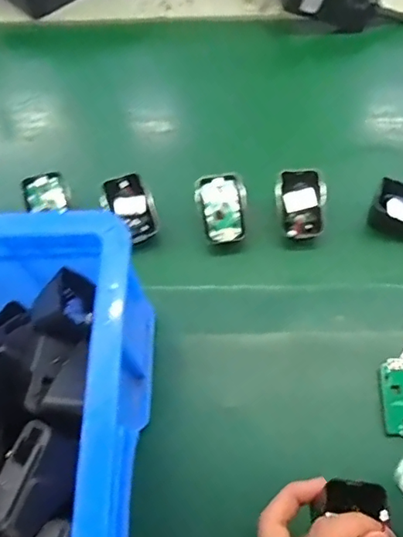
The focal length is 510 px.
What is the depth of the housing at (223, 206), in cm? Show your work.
Endpoints: (220, 174), (220, 246)
Physical size ≈ 7.1 cm
Size in pixels = 246 − 174 = 72 px
Depth = focal length × physical size / size in pixels = 510 × 7.1 / 72 = 50.3 cm
